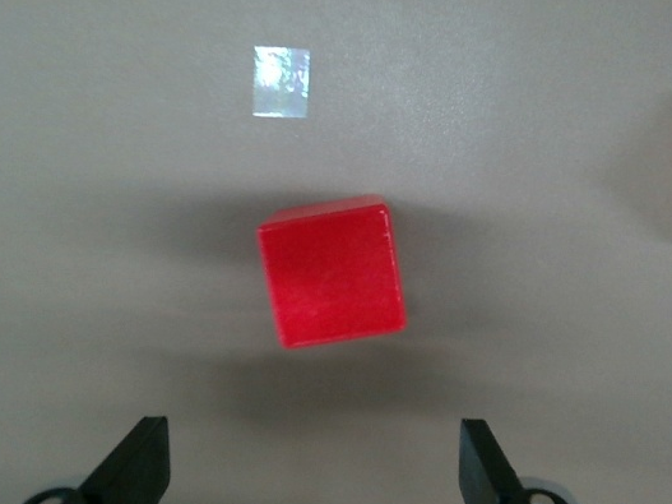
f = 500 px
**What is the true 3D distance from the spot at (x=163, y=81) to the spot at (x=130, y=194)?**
53 millimeters

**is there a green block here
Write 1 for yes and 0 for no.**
0

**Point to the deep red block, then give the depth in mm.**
(x=330, y=272), 183 millimeters

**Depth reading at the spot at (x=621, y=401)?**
247 millimeters

